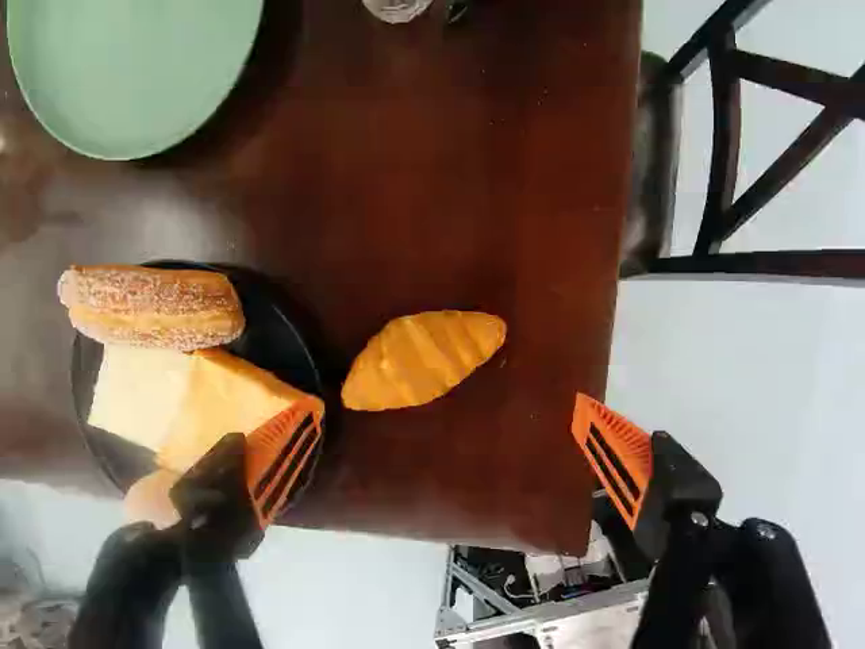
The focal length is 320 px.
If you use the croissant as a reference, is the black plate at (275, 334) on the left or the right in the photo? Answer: Left
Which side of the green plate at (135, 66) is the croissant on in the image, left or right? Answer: Right
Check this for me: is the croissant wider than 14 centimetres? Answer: No
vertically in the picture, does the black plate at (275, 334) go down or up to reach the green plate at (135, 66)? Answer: Up
